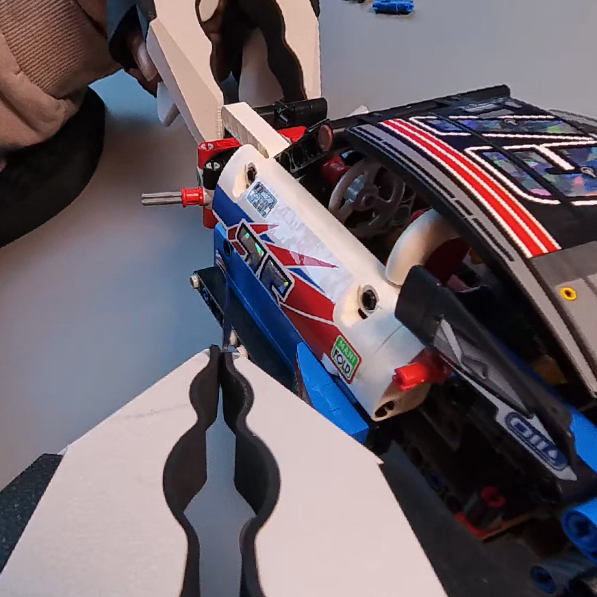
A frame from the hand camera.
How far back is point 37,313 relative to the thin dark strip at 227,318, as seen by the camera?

150 mm

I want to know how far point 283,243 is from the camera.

156 mm

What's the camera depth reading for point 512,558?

107 mm

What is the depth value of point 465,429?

125 mm

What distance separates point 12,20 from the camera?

336 mm

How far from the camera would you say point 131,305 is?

302 mm

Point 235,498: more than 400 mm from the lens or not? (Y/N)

N

